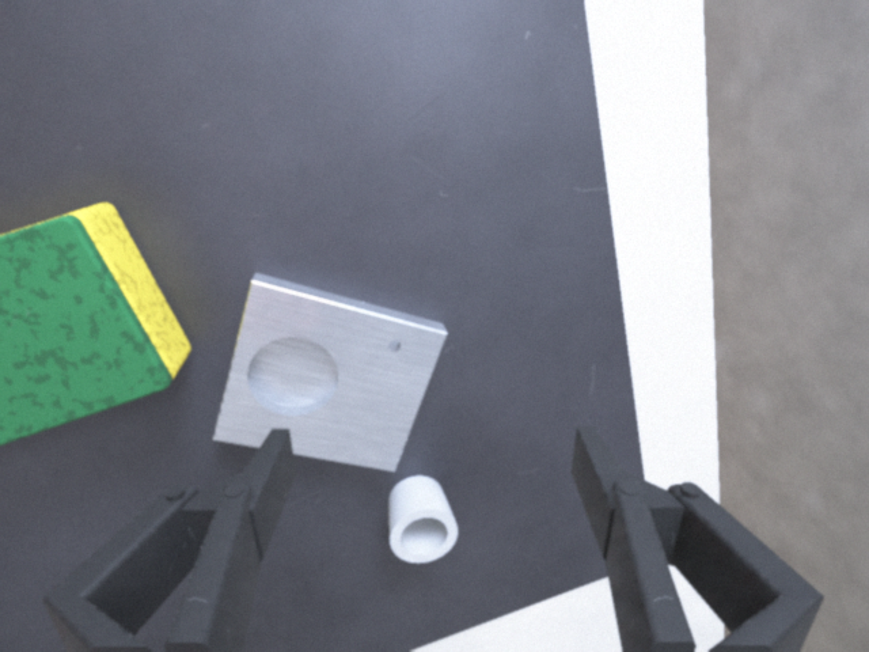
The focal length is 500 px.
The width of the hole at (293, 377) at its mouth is 4 centimetres.
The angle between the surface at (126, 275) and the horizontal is 89 deg.
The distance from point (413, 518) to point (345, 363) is 8 centimetres.
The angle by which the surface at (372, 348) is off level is 0 deg.
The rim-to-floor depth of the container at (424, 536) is 2 centimetres.
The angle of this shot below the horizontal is 66 deg.
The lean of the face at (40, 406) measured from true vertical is 90 deg.
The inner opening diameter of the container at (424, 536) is 2 centimetres.
